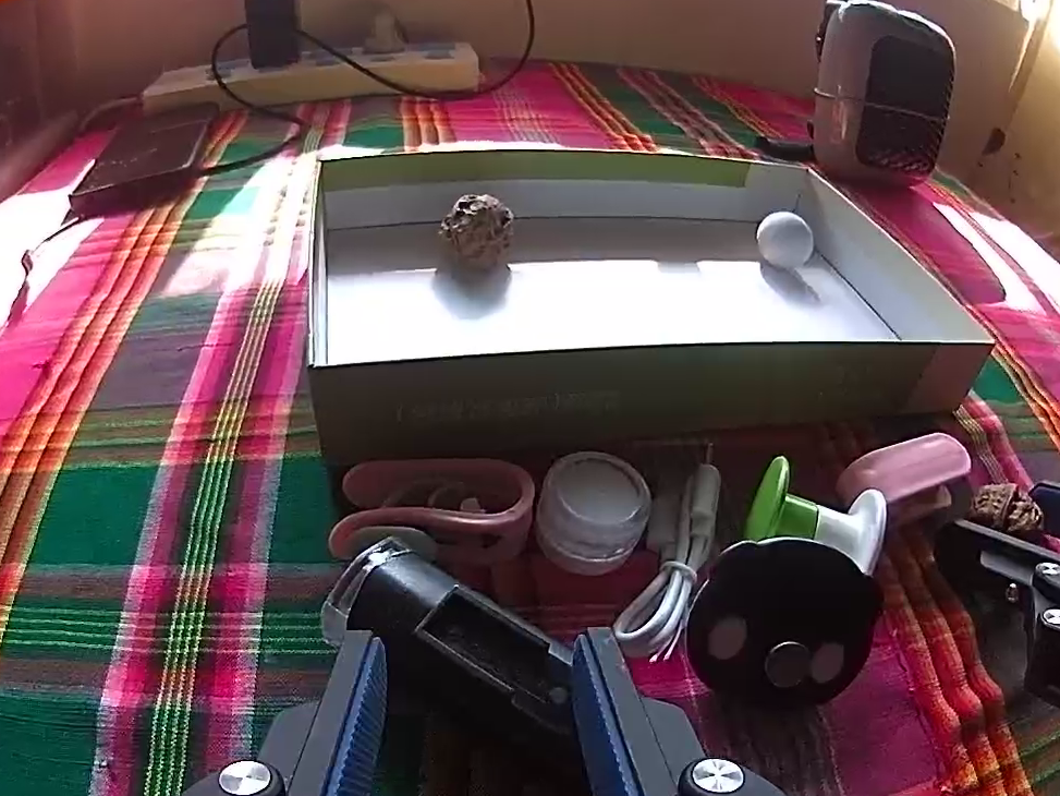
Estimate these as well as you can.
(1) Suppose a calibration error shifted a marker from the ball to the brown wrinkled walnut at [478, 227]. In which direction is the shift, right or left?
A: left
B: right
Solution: A
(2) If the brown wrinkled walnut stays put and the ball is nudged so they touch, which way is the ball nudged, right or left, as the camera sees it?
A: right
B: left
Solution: B
